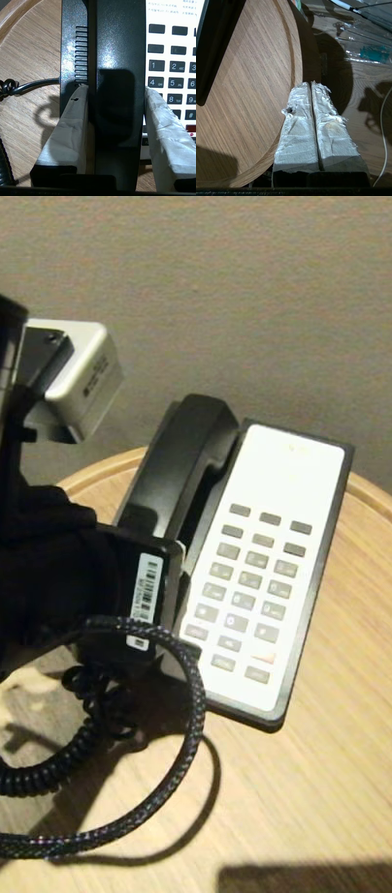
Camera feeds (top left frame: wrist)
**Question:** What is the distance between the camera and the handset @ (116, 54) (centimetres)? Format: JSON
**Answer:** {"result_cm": 9}

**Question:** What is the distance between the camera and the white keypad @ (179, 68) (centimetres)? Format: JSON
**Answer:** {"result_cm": 16}

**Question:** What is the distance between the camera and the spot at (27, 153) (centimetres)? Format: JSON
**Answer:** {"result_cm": 19}

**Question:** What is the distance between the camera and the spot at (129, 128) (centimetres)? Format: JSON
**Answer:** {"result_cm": 10}

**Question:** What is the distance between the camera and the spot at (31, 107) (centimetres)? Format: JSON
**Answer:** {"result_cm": 20}

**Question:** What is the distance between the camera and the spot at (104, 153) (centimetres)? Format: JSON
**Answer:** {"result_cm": 10}

